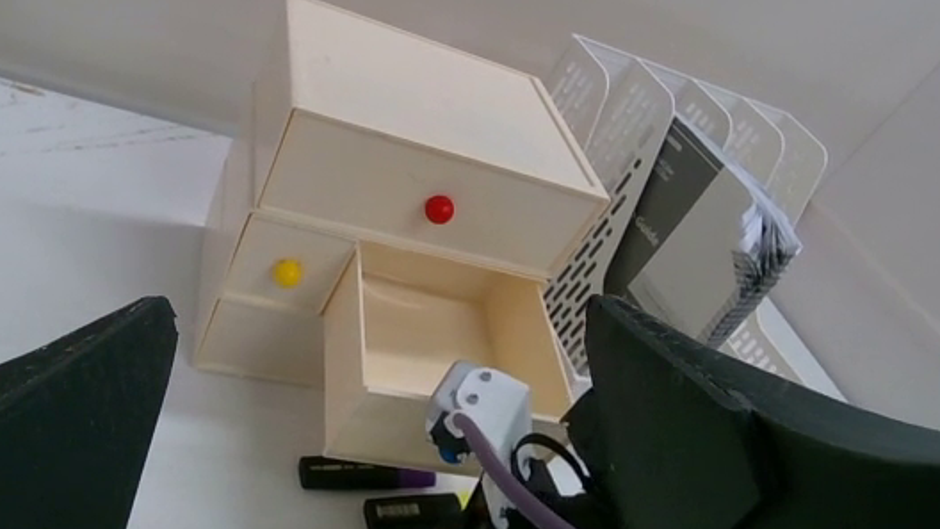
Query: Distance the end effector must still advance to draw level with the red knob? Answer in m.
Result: The red knob lies ahead of the gripper tips, along the gripper axis, by 0.214 meters.
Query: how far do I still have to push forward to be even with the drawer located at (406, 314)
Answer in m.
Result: The axial distance from the jaws to the drawer located at (406, 314) is 0.209 meters.
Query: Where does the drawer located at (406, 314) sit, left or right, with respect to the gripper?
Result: To reach the drawer located at (406, 314), the hand has to go right.
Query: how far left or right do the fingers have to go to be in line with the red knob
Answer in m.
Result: To be in line with the red knob, the fingertips should slide 0.030 meters right.
